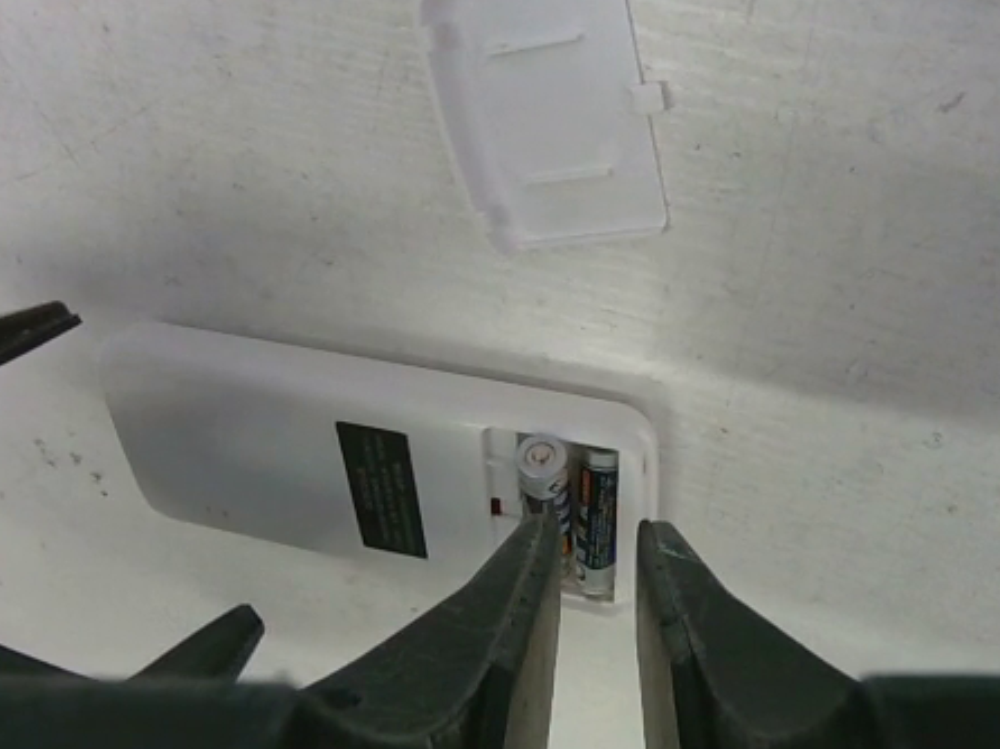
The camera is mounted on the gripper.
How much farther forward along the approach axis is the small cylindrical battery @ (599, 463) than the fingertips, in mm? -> 31 millimeters
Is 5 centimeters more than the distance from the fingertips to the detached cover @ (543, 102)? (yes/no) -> no
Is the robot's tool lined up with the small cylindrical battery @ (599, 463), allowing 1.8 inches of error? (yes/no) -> yes
